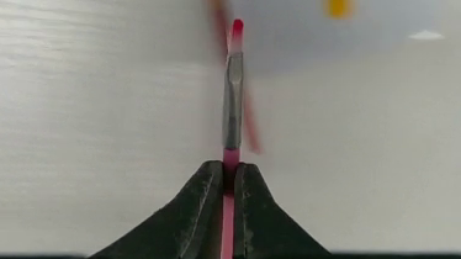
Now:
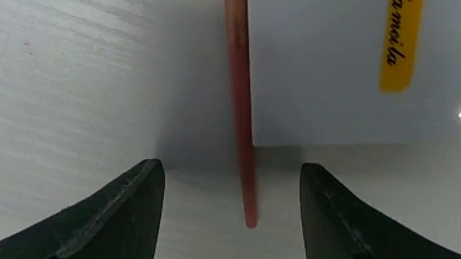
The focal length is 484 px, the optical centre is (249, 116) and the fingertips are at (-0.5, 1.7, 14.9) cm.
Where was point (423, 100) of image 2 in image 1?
[365, 20]
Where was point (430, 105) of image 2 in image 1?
[371, 23]
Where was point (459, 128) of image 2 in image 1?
[396, 36]
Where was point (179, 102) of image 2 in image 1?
[181, 65]
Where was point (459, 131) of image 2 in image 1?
[395, 39]
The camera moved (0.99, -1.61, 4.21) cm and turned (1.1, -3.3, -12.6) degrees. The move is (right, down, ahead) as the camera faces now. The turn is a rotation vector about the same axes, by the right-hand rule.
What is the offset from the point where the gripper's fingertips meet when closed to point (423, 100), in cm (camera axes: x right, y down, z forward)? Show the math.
Same point in image 1: (365, 20)
Lens distortion: small
With the camera's turn undone = (365, 20) rotated by (-1.1, 3.3, 12.6) degrees = (412, 59)
Parallax in y = 59 − 100 = -41 px
Pixels from centre = 59 − 116 = -57 px
Depth = (focal length × move down − pixels from centre × move ahead) / parallax = (484 × (-1.61) − (-57) × 4.21) / (-41) = (-779.24 − (-239.97)) / (-41) = -539.27 / (-41) = 13.2 cm
Right of the camera = (x − centre x) × depth / focal length = (423 − 249) × 13.2 / 484 = 4.7 cm
Down from the camera = (y − centre y) × depth / focal length = (100 − 116) × 13.2 / 484 = -0.4 cm
From the fingertips = (right, down, depth) − fingertips = (4.7, -0.4, 13.2) − (-0.5, 1.7, 14.9) = (5.2, -2.1, -1.7) cm
Would closing now pinch that exact spot? no
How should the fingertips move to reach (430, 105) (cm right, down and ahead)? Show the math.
Same point in image 1: (371, 23)
Lens distortion: small
With the camera's turn undone = (371, 23) rotated by (-1.1, 3.3, 12.6) degrees = (417, 63)
Parallax in y = 63 − 105 = -42 px
Pixels from centre = 63 − 116 = -53 px
Depth = (focal length × move down − pixels from centre × move ahead) / parallax = (484 × (-1.61) − (-53) × 4.21) / (-42) = (-779.24 − (-223.13)) / (-42) = -556.11 / (-42) = 13.2 cm
Right of the camera = (x − centre x) × depth / focal length = (430 − 249) × 13.2 / 484 = 4.9 cm
Down from the camera = (y − centre y) × depth / focal length = (105 − 116) × 13.2 / 484 = -0.3 cm
From the fingertips = (right, down, depth) − fingertips = (4.9, -0.3, 13.2) − (-0.5, 1.7, 14.9) = (5.4, -2.0, -1.7) cm
Would closing now pinch that exact spot? no
